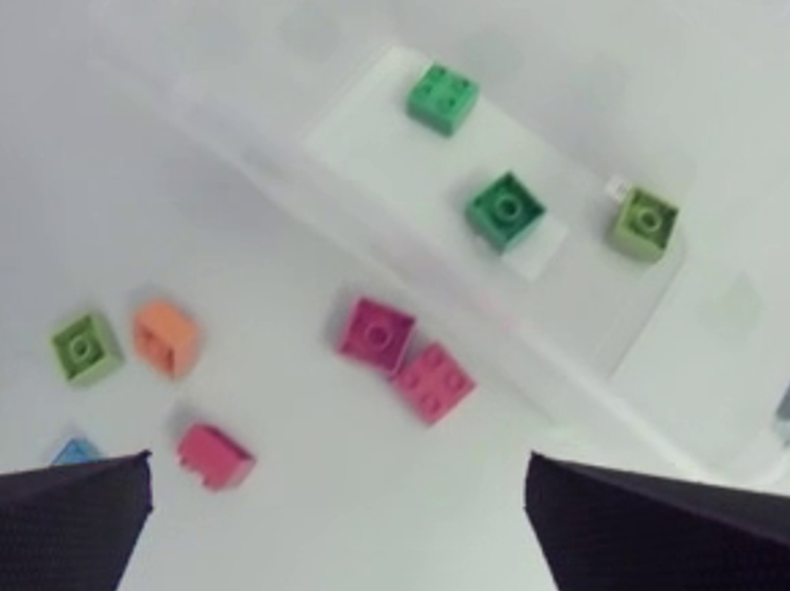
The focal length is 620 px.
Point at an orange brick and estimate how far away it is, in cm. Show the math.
Location: (167, 333)
Edges: (138, 311), (192, 365)
Span in pixels = √((192 - 138)² + (365 - 311)²) = 76 px
True span ≈ 4.1 cm
Distance from the camera = focal length × true span / span in pixels = 620 × 4.1 / 76 = 33.4 cm
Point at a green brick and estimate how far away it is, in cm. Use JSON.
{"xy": [439, 99], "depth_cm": 34.1}
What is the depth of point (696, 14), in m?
0.21
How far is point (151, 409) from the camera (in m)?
0.34
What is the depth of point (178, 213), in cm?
36.4
